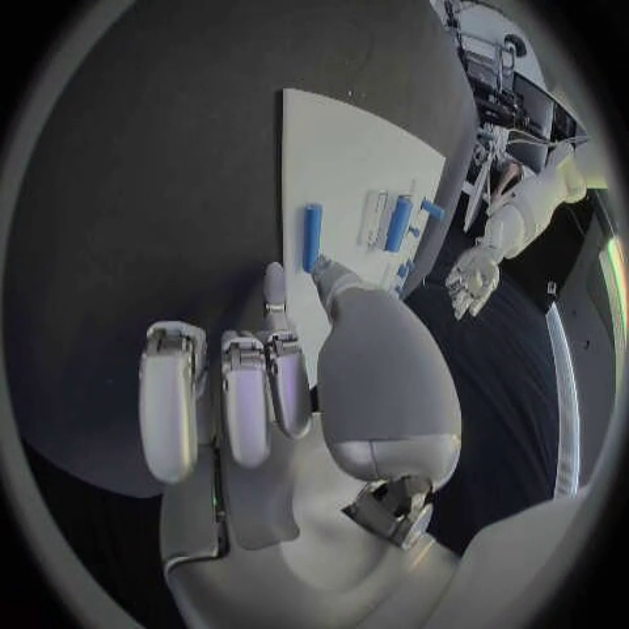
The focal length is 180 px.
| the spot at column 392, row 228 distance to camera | 20.7 cm |
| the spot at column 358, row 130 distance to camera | 12.8 cm |
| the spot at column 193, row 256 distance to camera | 10.2 cm |
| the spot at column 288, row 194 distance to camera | 12.5 cm |
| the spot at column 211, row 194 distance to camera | 9.0 cm |
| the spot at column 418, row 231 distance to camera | 26.9 cm |
